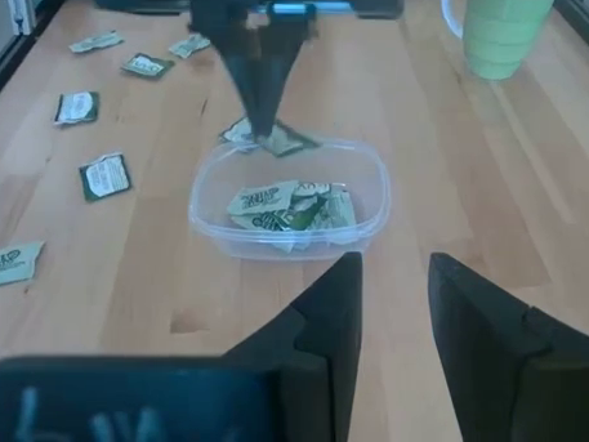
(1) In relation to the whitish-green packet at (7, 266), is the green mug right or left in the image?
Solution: right
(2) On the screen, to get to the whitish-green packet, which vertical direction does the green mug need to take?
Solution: down
